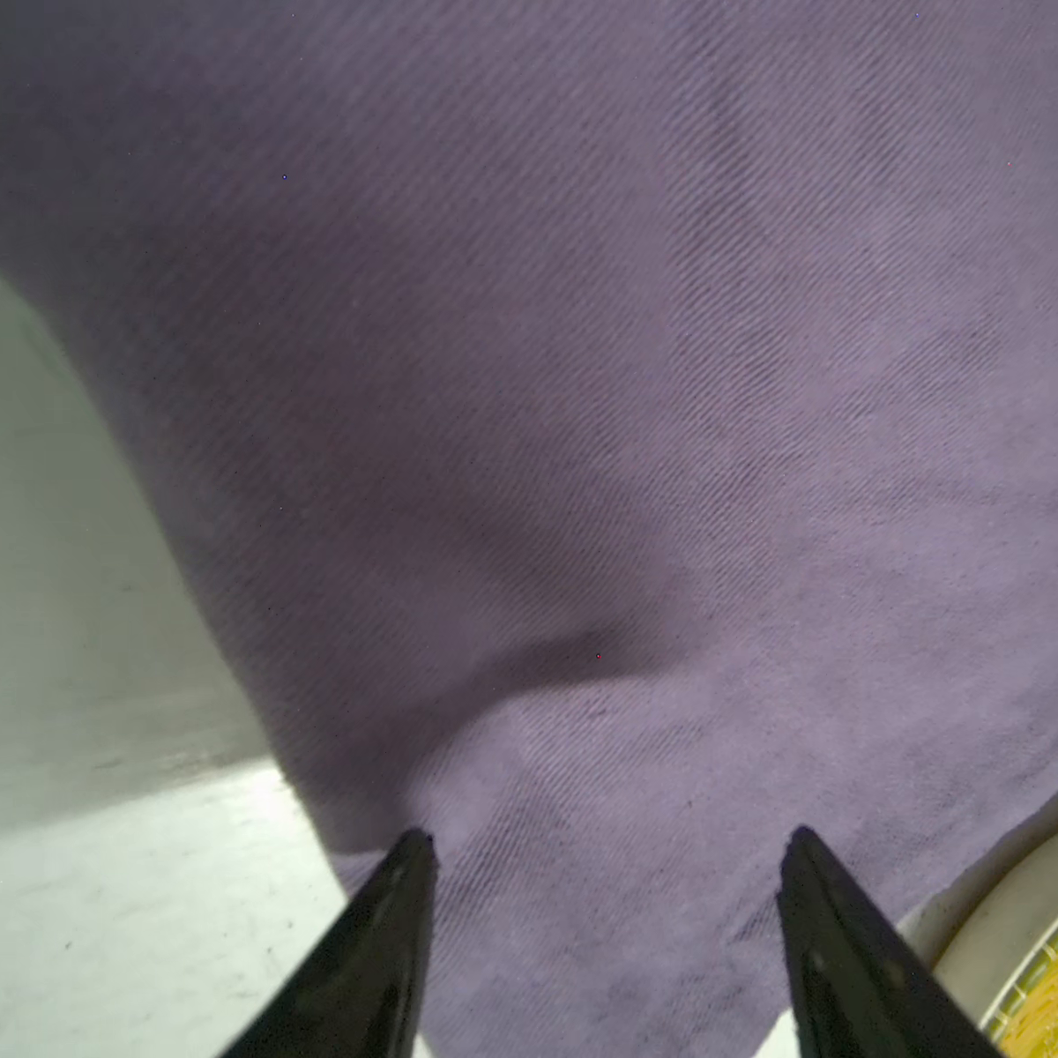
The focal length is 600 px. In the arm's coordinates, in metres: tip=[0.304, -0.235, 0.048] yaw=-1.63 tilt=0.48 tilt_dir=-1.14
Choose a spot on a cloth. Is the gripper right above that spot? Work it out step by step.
Cloth: pixel (741, 402)
Going straight down, the gripper lands at: (552, 777)
Gap right in the image ≈ 0.031 m
Gap up in the image ≈ 0.065 m
Image right, in the arm's axes = (cos(yaw), sin(yaw)) = (cos(-1.63), sin(-1.63)) = (-0.059, -0.998)
Image up, in the arm's axes = (-sin(yaw), cos(yaw)) = (0.998, -0.059)
Move = gap right × image right + gap up × image up = 0.031 × (-0.059, -0.998) + 0.065 × (0.998, -0.059) = (0.063, -0.035) m
Target = tip + move = (0.304, -0.235) + (0.063, -0.035) = (0.367, -0.270) m
Distance to move = √(0.063² + (-0.035)²) = 0.072 m
Lined up (within 0.02 m)? 0.072 ≥ 0.02, so no
